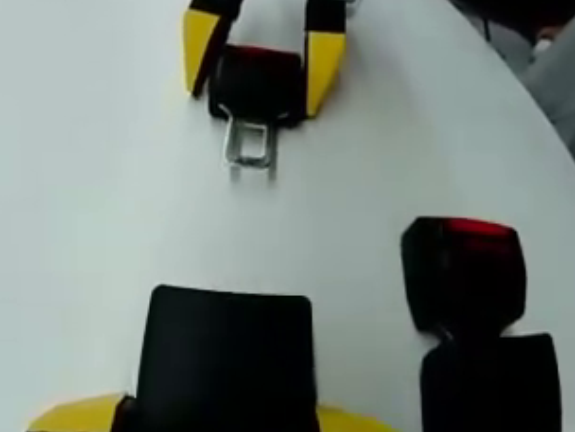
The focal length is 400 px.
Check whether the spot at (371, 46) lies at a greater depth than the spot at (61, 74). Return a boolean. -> true
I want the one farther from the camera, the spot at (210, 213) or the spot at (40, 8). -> spot at (40, 8)
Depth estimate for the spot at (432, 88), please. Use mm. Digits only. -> 270
